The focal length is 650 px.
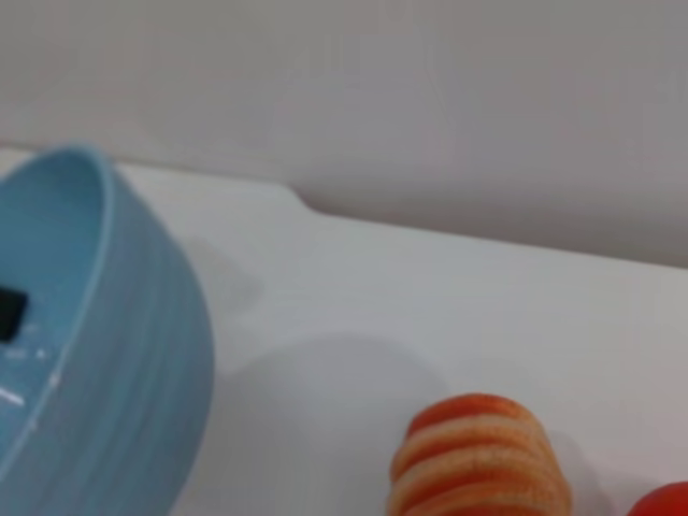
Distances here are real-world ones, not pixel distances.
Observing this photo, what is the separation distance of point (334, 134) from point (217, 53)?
3.79 inches

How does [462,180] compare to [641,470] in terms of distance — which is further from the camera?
[462,180]

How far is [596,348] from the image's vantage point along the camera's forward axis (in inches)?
13.71

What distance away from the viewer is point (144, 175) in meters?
0.58

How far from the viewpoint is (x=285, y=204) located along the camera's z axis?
504 mm

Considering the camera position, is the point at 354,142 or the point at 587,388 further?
the point at 354,142

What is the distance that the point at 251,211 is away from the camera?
19.99 inches

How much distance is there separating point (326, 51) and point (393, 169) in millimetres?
98

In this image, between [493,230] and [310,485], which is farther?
[493,230]

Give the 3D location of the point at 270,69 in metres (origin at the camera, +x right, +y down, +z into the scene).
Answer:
(-0.054, -0.127, 0.438)

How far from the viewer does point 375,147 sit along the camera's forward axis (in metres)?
0.45

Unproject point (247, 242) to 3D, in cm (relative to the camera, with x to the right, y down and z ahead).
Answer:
(-7.6, -1.3, 47.9)

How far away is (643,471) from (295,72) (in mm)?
306

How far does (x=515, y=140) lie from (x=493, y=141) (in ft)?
0.04

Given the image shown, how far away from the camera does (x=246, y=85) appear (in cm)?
46.0

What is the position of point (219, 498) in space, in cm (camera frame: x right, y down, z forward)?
(-6.5, 11.7, 32.3)

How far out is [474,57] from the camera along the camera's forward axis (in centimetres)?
36.5

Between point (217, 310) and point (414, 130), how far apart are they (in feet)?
0.57

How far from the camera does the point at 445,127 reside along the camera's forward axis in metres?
0.41

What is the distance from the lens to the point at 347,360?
0.37 metres

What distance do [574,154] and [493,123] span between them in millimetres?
51
